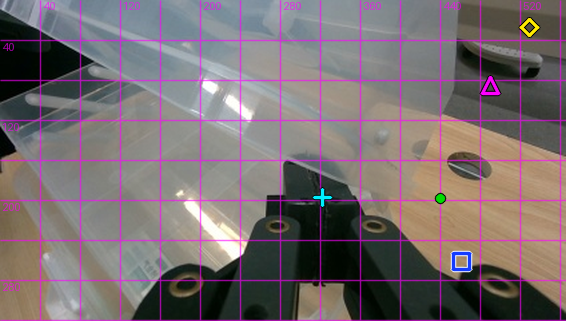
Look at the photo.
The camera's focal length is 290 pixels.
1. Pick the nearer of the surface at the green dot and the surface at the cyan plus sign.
the surface at the cyan plus sign
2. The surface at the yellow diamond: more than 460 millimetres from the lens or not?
yep
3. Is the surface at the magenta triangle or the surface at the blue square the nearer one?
the surface at the blue square
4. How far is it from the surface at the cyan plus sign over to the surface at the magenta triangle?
approx. 1815 millimetres
